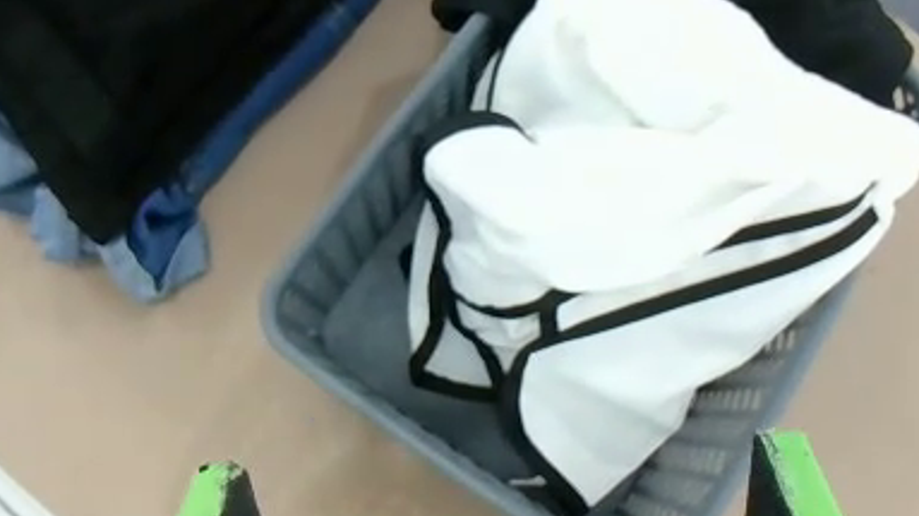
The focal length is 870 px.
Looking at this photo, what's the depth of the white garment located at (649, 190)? roughly 14.9 in
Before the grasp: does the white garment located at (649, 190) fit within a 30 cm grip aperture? yes
